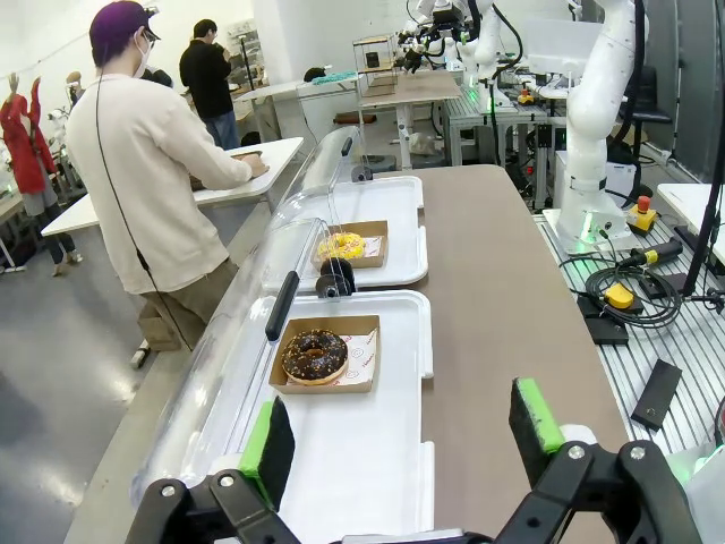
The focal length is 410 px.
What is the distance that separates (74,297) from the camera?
8.384ft

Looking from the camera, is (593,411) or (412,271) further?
(412,271)

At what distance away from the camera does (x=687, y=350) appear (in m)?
0.630

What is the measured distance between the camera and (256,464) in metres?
0.109

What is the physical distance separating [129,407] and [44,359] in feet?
3.224

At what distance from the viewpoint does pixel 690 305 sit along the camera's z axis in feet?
2.354

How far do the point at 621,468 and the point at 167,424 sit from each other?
377 millimetres

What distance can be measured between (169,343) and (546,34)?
3127 mm

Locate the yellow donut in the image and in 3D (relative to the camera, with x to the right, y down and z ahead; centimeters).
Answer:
(342, 244), at (-3.7, -6.5, 78.4)

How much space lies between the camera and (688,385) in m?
0.568

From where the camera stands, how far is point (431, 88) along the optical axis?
2430mm

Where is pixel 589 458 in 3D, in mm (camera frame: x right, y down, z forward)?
(61, 48, 90)

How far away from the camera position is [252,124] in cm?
388.3

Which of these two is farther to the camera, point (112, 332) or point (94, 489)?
point (112, 332)

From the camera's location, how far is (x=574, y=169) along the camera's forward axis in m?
0.899

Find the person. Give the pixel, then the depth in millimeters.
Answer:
[148, 158], 824 millimeters

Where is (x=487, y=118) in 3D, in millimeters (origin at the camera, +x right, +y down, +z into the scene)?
(797, -1014, 2389)

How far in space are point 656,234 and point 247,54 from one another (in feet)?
13.912

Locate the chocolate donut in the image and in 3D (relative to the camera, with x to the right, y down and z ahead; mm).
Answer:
[314,355], at (-66, 107, 560)

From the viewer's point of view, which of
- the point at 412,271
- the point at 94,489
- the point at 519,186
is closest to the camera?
the point at 412,271
